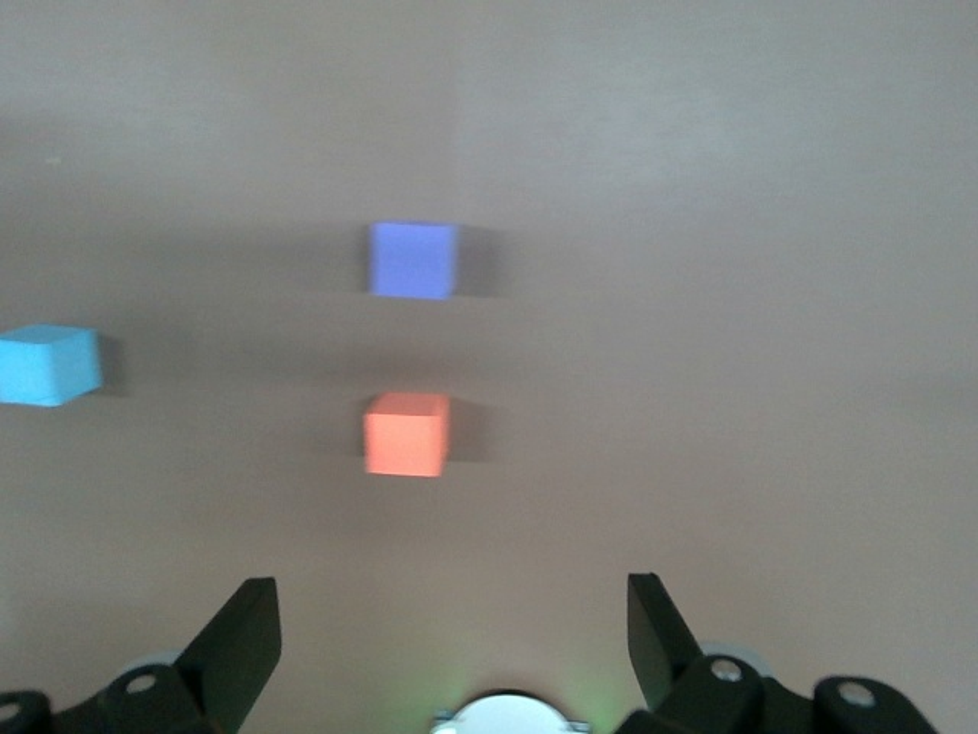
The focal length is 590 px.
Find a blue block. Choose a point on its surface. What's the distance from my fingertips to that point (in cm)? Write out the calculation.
Where the fingertips would meet: pixel (453, 584), depth ≈ 16.4 cm
Blue block: pixel (49, 363), depth ≈ 54.6 cm
Ahead = object depth - fingertip depth = 54.6 - 16.4 = 38.2 cm
Right of the fingertips ≈ -40.2 cm
Down from the fingertips ≈ -6.6 cm
Total distance = √(ahead² + right² + down²) = √(38.2² + (-40.2)² + (-6.6)²) = 55.8 cm
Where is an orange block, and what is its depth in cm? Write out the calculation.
Pixel: (405, 424)
Edge pixels: (406, 393), (406, 474)
Size in the image = 474 - 393 = 81 px
Actual size ≈ 7.8 cm
Depth = focal length · actual size / size in the image = 590 · 7.8 / 81 = 56.8 cm
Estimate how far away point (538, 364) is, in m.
0.569
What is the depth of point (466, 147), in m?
0.513
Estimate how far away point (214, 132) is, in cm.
52.4
